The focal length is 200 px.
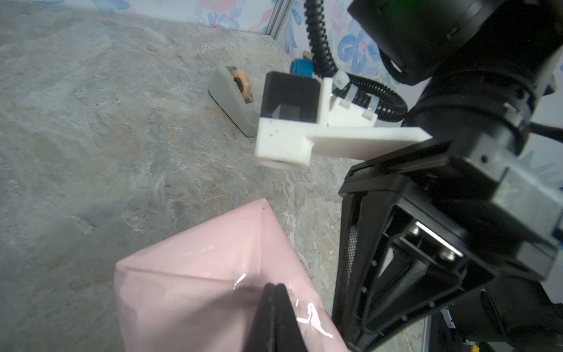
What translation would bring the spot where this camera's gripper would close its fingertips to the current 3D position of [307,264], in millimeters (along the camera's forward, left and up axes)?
(180, -43, -58)

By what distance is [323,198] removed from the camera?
0.360m

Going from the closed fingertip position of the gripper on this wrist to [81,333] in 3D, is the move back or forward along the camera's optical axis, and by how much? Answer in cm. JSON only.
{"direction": "forward", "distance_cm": 5.6}

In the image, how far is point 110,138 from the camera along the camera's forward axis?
0.236m

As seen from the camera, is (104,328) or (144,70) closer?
(104,328)

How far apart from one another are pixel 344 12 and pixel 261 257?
0.675 meters

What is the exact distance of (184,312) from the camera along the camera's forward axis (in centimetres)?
8.0

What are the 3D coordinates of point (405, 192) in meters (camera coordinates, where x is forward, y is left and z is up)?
(0.095, -0.062, -0.006)

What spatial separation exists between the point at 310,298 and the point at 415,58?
14.4cm

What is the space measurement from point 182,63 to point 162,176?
23.6 centimetres

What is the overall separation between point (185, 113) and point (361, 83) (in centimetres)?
27.1

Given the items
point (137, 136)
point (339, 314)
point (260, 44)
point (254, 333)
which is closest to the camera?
point (254, 333)

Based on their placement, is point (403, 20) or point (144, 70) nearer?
point (403, 20)

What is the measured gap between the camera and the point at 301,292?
105mm

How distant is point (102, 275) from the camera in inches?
6.78

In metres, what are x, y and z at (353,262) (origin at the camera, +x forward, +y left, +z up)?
(0.112, -0.043, -0.044)

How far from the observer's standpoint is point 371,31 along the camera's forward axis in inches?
4.75

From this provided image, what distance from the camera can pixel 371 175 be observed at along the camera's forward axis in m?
0.127

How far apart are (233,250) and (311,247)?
212 millimetres

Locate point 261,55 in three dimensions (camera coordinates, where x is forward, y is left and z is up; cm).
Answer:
(53.6, 4.3, 31.7)

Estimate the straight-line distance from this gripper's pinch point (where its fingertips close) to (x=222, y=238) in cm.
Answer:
3.6

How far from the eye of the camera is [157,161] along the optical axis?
0.813 feet

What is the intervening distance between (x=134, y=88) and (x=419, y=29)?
1.119ft

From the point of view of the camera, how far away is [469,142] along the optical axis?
0.245ft

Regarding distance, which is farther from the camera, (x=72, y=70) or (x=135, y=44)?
(x=135, y=44)

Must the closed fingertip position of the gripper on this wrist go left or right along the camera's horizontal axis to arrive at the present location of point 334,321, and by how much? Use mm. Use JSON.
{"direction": "right", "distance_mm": 35}

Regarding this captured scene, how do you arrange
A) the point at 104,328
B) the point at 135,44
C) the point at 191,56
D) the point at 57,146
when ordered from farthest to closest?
the point at 191,56 > the point at 135,44 > the point at 57,146 > the point at 104,328
